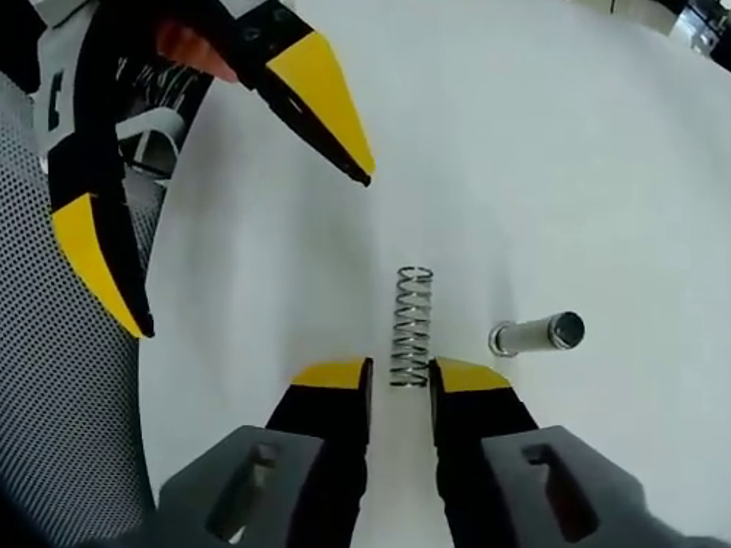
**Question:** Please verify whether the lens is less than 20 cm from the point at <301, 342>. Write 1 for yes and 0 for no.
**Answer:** 1

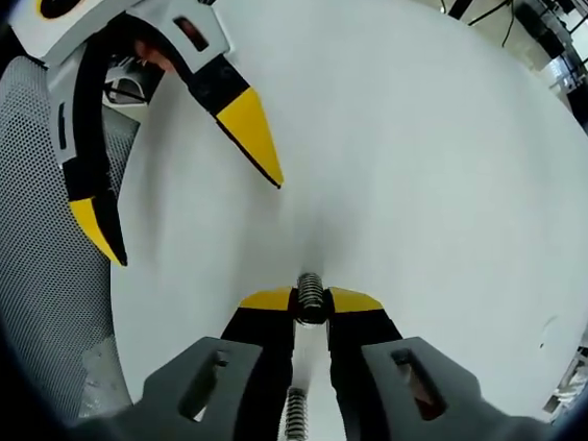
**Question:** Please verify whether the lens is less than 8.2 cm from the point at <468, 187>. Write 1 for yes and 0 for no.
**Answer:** 0

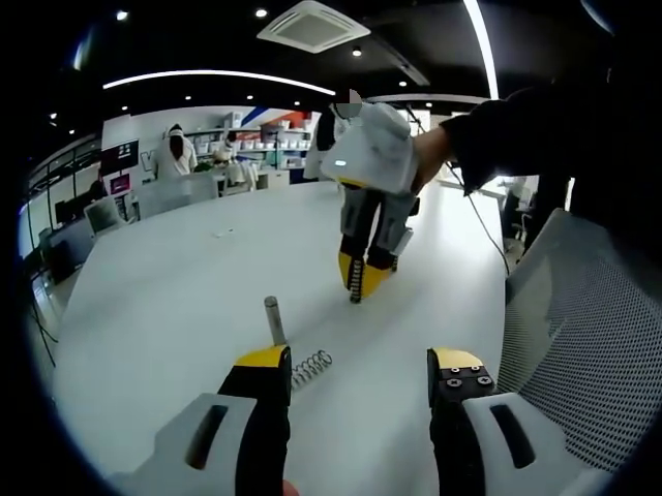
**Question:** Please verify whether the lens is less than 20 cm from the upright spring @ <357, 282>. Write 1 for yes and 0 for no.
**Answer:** 0

